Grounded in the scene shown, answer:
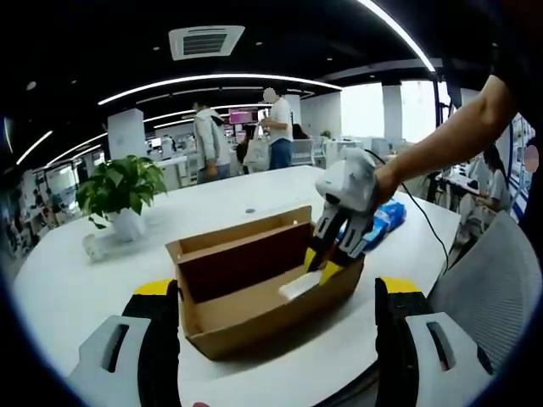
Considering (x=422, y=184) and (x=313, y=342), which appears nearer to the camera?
(x=313, y=342)

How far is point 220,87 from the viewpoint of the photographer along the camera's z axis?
4500 mm

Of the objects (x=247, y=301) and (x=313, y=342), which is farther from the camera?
(x=247, y=301)

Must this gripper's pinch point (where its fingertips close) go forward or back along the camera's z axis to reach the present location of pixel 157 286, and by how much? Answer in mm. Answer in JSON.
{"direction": "back", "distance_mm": 47}

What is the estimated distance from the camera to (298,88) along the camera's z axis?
18.622 feet

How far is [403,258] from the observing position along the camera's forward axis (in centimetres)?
34.7

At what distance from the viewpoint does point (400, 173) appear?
9.22 inches

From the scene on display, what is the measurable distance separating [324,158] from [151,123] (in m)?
5.957

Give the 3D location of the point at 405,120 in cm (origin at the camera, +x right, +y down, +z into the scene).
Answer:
(349.3, -221.7, 361.0)

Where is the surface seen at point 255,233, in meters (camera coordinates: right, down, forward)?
(-0.060, 0.088, 0.490)

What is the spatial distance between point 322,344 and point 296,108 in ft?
24.920

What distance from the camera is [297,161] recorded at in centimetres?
333.3

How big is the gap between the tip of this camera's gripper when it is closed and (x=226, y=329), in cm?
11.6

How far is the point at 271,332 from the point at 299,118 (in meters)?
7.648

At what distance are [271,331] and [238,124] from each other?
11.761 feet

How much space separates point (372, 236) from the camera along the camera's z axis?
40.1cm

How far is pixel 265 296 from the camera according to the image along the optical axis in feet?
0.993

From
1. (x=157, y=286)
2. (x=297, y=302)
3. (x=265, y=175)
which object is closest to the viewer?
(x=157, y=286)

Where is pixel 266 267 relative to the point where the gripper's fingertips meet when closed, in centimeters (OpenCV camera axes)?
(-1.9, 8.5, 22.8)

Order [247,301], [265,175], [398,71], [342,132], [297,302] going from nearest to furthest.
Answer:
[297,302] < [247,301] < [265,175] < [398,71] < [342,132]

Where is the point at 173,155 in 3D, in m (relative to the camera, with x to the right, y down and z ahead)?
(-3.079, -1.374, 4.564)

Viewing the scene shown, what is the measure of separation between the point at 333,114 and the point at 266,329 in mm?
6679

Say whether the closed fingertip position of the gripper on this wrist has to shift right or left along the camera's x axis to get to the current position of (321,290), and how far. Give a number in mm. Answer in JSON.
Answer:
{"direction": "right", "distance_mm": 63}

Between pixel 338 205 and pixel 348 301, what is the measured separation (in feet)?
0.589

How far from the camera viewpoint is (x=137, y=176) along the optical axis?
454mm

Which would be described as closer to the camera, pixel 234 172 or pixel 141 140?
pixel 234 172

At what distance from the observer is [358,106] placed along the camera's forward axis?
15.523 feet
